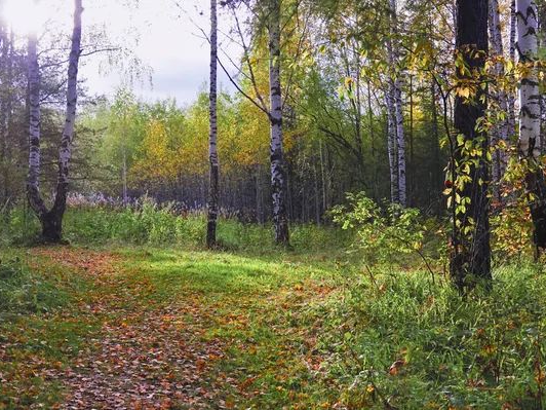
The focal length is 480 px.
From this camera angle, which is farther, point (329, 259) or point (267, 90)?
point (267, 90)

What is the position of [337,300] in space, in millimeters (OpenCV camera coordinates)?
(824, 1227, 6199)

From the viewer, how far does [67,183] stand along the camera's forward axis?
13.4 metres

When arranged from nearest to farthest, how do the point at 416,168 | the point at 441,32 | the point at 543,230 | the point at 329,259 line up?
the point at 543,230, the point at 329,259, the point at 441,32, the point at 416,168

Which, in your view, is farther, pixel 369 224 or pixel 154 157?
pixel 154 157

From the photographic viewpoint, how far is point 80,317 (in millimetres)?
6368

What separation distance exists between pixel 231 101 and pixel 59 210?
940 inches

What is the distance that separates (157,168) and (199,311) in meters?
34.2

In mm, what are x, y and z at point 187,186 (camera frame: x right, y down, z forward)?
(-7566, -1630, 42499)

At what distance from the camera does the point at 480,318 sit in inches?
182

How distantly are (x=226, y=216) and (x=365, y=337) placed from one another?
15.5 metres

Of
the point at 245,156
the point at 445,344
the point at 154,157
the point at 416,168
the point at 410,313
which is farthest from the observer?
the point at 154,157

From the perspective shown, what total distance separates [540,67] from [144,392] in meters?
5.22

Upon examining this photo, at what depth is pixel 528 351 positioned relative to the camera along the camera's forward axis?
383 centimetres

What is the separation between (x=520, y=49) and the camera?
7082 millimetres

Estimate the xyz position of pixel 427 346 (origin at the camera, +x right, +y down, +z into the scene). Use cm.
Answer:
(142, 130, 444)

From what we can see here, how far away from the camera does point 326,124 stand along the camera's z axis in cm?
2079

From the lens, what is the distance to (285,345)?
553cm

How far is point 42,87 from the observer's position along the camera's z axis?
777 inches

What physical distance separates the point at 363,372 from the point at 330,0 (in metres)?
4.55

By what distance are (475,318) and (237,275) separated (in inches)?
204

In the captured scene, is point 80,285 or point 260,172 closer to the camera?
point 80,285

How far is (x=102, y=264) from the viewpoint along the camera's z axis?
1003cm
